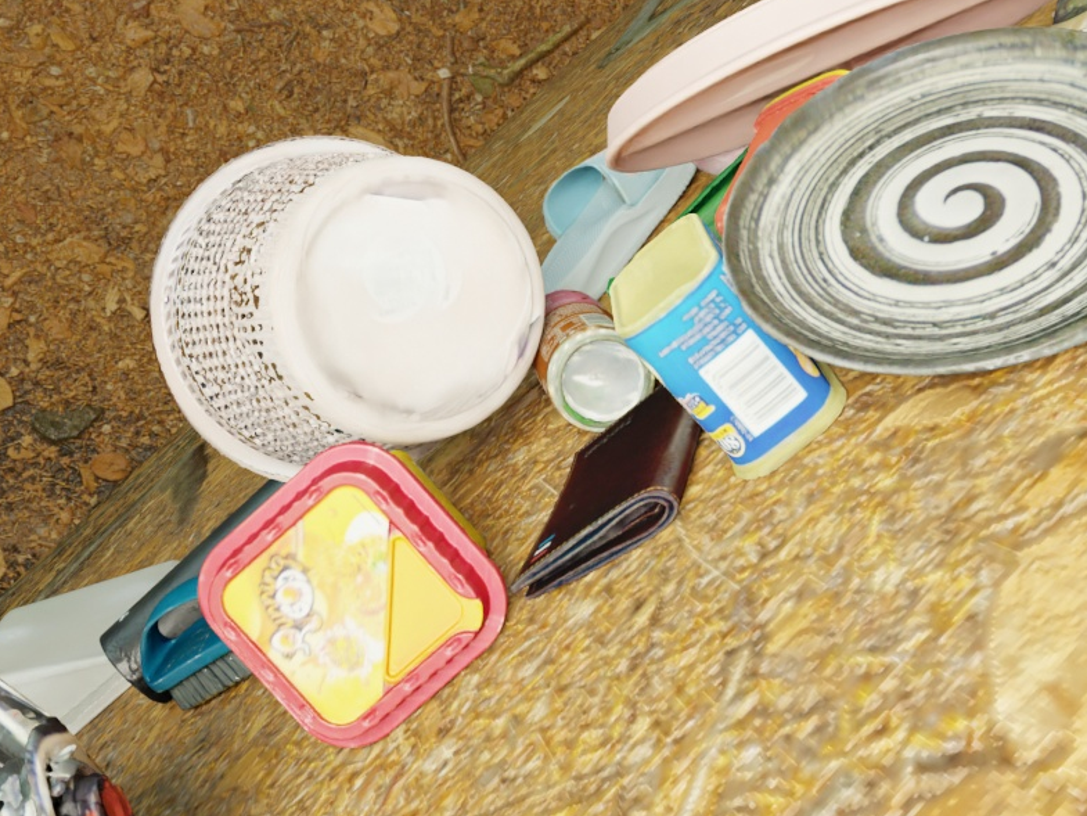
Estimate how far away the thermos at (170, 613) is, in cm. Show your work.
Edges: (105, 653), (282, 484)
True size parallel to the image plane ≈ 18.1 cm
Size in pixels = √((282 − 105)² + (653 − 484)²) = 245 px
Focal length ≈ 1270 px
Distance = focal length × true size ÷ size in pixels = 1270 × 18.1 ÷ 245 = 93.8 cm
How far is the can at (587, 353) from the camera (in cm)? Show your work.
Edges: (548, 293), (634, 407)
True size parallel to the image plane ≈ 8.2 cm
Size in pixels = √((634 − 548)² + (407 − 293)²) = 143 px
Distance = focal length × true size ÷ size in pixels = 1270 × 8.2 ÷ 143 = 72.8 cm
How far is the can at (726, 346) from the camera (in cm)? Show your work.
Edges: (639, 251), (804, 447)
True size parallel to the image plane ≈ 10.9 cm
Size in pixels = √((804 − 639)² + (447 − 251)²) = 256 px
Distance = focal length × true size ÷ size in pixels = 1270 × 10.9 ÷ 256 = 54.1 cm
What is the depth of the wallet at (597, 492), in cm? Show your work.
Edges: (513, 584), (700, 437)
True size parallel to the image plane ≈ 11.2 cm
Size in pixels = √((700 − 513)² + (584 − 437)²) = 238 px
Distance = focal length × true size ÷ size in pixels = 1270 × 11.2 ÷ 238 = 59.8 cm
